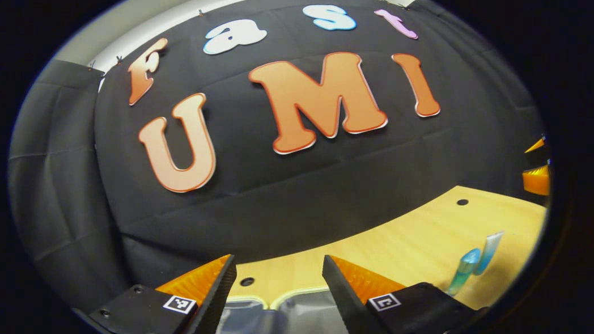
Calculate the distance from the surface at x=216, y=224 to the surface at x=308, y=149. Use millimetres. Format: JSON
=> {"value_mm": 428}
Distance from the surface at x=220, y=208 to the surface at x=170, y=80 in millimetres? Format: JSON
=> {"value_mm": 577}
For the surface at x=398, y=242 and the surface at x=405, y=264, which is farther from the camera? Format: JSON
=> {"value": "surface at x=398, y=242"}
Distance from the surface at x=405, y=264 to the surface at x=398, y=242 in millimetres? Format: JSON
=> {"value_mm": 123}
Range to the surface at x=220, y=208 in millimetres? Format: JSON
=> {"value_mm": 555}
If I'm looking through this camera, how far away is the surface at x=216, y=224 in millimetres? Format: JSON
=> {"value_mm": 565}
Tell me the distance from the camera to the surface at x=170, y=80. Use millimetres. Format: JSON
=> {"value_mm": 479}
